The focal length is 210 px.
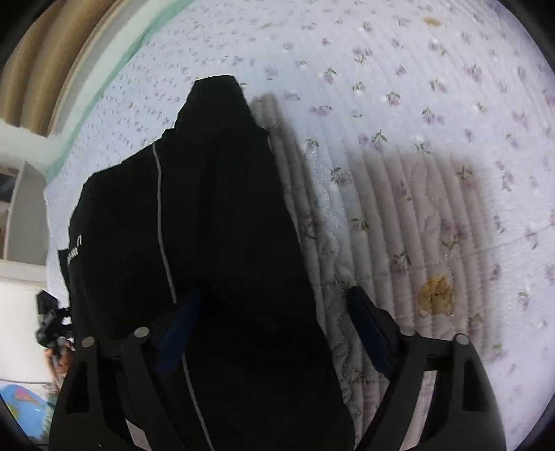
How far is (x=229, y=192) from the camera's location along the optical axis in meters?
0.125

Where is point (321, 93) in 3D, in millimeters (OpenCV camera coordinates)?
(34, -105, 138)

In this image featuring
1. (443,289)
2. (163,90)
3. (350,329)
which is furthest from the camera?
(163,90)

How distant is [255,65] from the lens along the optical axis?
0.174 meters

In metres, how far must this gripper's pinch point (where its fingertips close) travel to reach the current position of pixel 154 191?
0.113

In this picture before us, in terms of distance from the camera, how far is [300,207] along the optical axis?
0.448 feet

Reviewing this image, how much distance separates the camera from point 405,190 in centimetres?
10.5

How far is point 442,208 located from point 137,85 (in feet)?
1.906

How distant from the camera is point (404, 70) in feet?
0.336

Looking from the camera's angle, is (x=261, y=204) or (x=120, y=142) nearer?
(x=261, y=204)

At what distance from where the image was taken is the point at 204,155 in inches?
5.22

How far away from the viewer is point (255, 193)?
0.125 meters

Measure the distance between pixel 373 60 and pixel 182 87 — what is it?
25.4 centimetres

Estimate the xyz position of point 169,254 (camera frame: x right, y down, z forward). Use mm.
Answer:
(-66, 15, 122)

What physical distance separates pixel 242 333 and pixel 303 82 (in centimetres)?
18.7

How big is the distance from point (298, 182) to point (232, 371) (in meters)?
0.124

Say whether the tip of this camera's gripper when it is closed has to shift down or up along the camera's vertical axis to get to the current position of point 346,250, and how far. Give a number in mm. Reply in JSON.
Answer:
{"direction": "up", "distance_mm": 25}

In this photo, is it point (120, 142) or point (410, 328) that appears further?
point (120, 142)

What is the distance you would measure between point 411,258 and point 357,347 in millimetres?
60

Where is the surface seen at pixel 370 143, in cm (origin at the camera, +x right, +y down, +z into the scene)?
(5.9, -5.5, 11.8)

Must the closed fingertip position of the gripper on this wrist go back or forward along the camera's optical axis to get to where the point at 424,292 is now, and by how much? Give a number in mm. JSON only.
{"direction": "back", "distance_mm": 34}

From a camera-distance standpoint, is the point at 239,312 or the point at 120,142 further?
the point at 120,142

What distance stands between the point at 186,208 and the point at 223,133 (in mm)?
59

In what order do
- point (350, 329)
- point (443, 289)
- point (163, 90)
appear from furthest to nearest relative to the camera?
1. point (163, 90)
2. point (350, 329)
3. point (443, 289)

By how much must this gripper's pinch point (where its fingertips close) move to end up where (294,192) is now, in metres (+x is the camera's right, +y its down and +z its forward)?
(0.011, -0.062, 0.011)

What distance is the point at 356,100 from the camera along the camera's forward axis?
0.405ft

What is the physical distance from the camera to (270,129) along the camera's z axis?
156 millimetres
